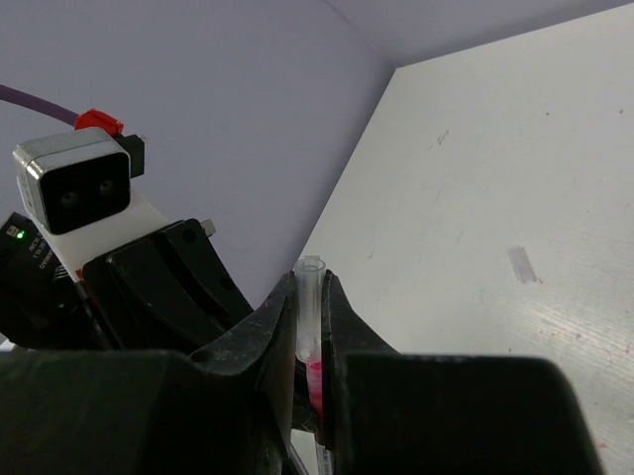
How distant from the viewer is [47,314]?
231mm

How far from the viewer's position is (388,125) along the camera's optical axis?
75.5 cm

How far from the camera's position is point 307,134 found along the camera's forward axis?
2.612 feet

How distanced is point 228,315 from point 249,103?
0.62 m

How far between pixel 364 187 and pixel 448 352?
0.37m

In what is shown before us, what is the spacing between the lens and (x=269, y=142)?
76.6cm

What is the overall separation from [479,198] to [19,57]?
2.274ft

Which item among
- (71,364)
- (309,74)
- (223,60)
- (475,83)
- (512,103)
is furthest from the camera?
(309,74)

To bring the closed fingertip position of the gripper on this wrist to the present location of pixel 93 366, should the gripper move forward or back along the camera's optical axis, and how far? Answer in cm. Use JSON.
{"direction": "back", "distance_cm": 11.5}

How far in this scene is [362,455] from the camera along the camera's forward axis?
30mm

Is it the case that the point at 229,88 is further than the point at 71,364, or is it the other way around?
the point at 229,88

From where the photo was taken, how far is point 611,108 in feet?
1.33

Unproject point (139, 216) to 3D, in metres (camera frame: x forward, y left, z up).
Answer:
(0.211, 0.101, 0.010)

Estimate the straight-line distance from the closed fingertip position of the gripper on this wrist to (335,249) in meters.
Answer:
0.57

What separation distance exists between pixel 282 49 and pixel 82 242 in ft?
2.16

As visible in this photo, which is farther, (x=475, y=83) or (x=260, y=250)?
(x=260, y=250)

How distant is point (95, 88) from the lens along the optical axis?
623mm

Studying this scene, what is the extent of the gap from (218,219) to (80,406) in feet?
2.44

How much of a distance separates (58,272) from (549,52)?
593 mm

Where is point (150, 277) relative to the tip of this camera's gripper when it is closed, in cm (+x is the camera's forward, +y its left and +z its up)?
(3.7, 7.9, -0.2)

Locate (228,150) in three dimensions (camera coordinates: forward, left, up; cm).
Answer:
(73.4, 18.2, 16.0)

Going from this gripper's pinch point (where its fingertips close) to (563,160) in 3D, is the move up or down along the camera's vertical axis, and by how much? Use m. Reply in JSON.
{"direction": "up", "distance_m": 0.101}

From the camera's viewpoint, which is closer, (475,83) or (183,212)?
(475,83)

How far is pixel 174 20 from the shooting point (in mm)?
654

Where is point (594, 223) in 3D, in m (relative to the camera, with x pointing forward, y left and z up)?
(0.371, -0.260, 0.012)

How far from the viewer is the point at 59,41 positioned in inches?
23.29

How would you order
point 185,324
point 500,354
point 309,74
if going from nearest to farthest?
point 185,324, point 500,354, point 309,74
